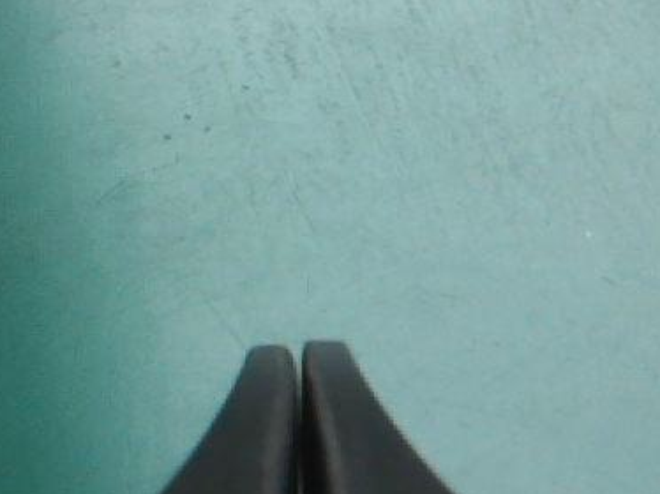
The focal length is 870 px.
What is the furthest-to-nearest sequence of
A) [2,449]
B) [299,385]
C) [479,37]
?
[479,37]
[2,449]
[299,385]

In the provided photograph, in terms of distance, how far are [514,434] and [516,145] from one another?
0.12 meters

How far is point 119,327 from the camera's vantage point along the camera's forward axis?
29.9 centimetres

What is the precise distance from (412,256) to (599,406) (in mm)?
81

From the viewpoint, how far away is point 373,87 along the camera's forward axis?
0.36 meters

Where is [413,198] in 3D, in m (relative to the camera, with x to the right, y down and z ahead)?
(0.032, -0.019, 0.339)

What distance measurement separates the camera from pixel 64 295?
0.30 meters

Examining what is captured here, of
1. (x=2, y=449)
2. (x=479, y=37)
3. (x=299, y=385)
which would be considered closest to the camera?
(x=299, y=385)

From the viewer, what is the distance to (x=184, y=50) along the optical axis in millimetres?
363

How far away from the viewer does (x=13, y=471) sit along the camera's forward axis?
0.27 meters

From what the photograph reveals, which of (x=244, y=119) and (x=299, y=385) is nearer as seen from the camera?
(x=299, y=385)

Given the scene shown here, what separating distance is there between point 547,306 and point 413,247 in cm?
5.2

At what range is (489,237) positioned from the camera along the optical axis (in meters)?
0.33

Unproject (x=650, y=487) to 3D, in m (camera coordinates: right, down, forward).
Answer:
(0.102, 0.077, 0.294)

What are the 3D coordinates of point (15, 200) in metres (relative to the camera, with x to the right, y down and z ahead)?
(-0.116, -0.017, 0.318)

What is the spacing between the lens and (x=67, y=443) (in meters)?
0.28

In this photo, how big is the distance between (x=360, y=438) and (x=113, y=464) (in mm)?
203

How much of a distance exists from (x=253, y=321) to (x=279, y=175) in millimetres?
63

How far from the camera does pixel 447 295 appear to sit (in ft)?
1.05

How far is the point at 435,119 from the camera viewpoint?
359mm

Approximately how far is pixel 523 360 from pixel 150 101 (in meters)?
0.17

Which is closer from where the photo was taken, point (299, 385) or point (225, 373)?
point (299, 385)

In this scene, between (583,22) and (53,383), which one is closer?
(53,383)
